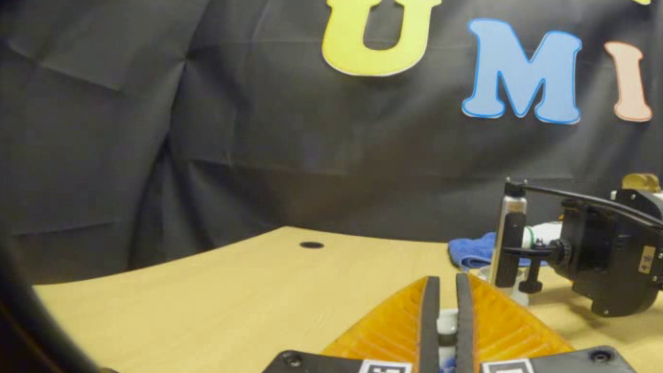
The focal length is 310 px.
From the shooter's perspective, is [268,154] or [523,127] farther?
[268,154]

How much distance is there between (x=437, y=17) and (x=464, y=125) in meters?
0.368

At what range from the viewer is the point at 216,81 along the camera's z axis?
84.4cm

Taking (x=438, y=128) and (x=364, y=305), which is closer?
(x=364, y=305)

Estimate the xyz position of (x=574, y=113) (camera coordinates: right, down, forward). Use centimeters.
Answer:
(64.1, -21.4, 62.4)

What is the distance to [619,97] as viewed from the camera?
0.574 metres

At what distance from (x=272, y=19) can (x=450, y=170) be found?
0.736 m

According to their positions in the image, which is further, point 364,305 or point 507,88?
point 507,88

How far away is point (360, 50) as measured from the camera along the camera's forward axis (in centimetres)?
76.1

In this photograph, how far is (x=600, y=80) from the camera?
0.591 metres

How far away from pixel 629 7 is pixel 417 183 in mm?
1079

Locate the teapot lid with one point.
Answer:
(448,318)

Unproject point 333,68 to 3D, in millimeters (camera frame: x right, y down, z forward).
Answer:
(-12, -351, 782)

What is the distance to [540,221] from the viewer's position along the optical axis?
68.1cm

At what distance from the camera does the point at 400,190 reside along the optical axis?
0.784 m

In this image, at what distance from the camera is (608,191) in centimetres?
60.9

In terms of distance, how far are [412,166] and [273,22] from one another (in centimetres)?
64.2

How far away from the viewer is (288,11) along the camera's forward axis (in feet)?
2.664

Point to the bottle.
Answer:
(544, 234)
